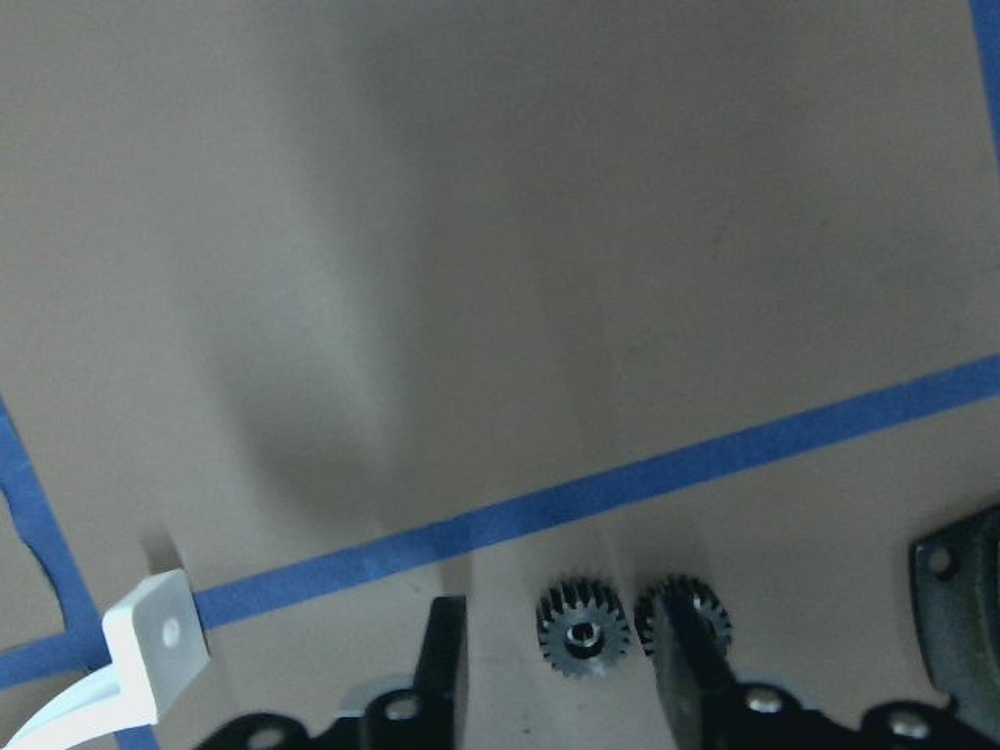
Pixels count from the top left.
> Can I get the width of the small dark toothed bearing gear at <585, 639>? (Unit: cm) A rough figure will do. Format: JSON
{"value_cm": 2}
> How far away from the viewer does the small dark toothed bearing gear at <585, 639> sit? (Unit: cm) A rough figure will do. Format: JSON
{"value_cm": 18}
